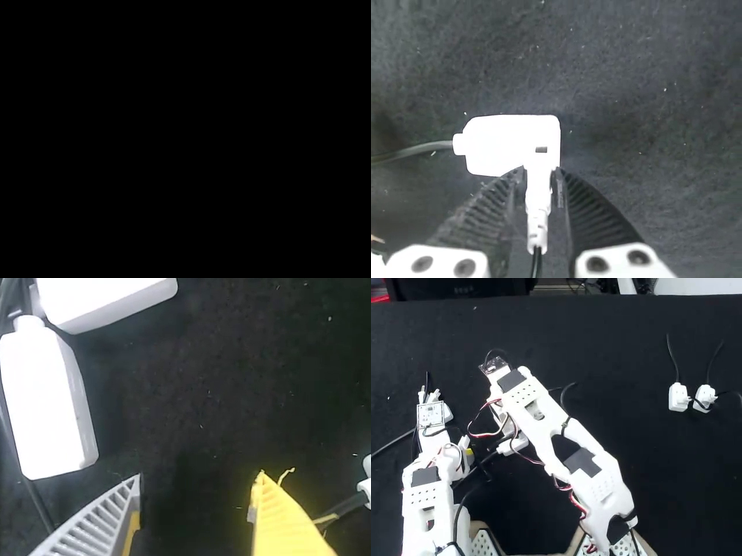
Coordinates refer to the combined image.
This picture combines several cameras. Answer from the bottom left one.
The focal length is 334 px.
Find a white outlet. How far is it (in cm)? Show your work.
Pixel: (102, 288)
Opposite edges: (39, 300), (165, 300)
Size in the image = 165 - 39 = 126 px
True size ~ 4.6 cm
Distance from the camera = focal length * true size / size in the image = 334 * 4.6 / 126 = 12.2 cm
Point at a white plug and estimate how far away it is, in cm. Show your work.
Pixel: (43, 409)
Opposite edges: (27, 315), (63, 473)
Size in the image = sqrt((63 - 27)**2 + (473 - 315)**2) = 162 px
True size ~ 5.8 cm
Distance from the camera = focal length * true size / size in the image = 334 * 5.8 / 162 = 12.0 cm
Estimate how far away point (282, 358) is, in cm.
14.1
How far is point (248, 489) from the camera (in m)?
0.141
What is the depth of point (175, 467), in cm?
14.0
